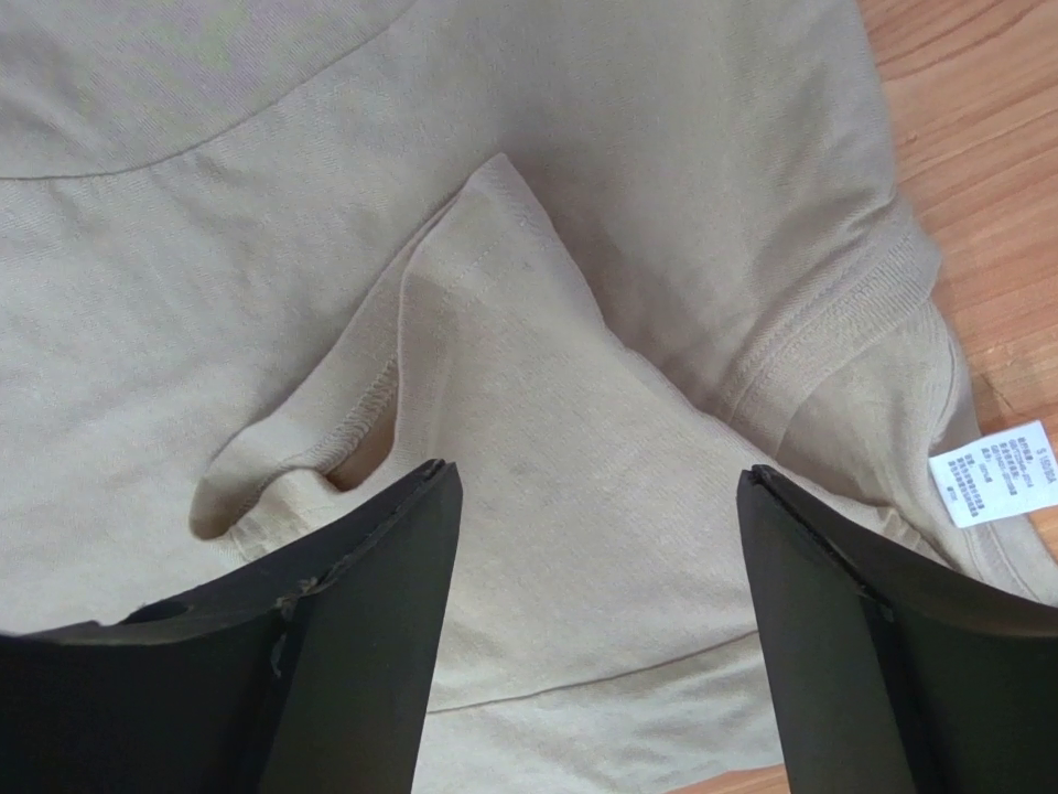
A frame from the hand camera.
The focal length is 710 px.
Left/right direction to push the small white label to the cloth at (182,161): left.
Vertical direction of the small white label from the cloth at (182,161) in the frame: down
